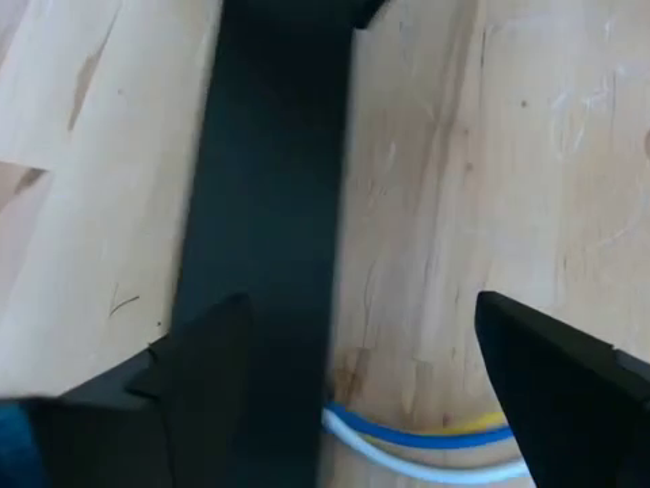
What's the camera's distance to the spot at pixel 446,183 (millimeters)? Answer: About 199 mm from the camera.
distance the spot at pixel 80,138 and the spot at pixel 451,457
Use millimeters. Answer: approx 207 mm
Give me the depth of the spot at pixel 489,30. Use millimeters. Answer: Its depth is about 214 mm.
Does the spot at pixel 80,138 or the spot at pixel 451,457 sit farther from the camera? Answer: The spot at pixel 80,138 is the more distant one.
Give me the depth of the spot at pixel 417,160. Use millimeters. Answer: Maybe 203 mm.
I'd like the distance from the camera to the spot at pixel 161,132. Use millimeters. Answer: It's roughly 200 mm from the lens.
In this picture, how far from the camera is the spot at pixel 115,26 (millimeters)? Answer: Estimated at 213 mm.
